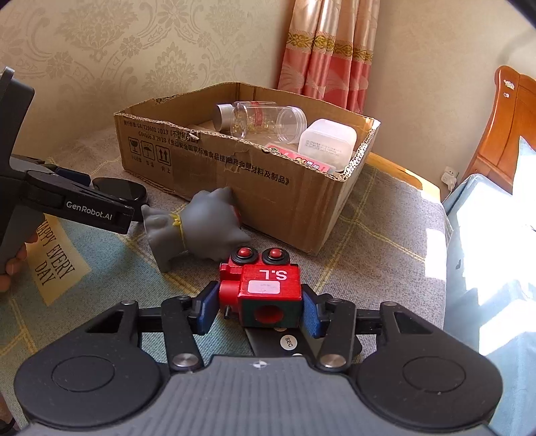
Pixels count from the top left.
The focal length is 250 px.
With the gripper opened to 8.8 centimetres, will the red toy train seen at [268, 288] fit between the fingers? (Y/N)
Y
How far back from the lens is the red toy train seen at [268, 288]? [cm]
I'd say 12.5 centimetres.
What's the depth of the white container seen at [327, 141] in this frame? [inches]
That's 10.6 inches.
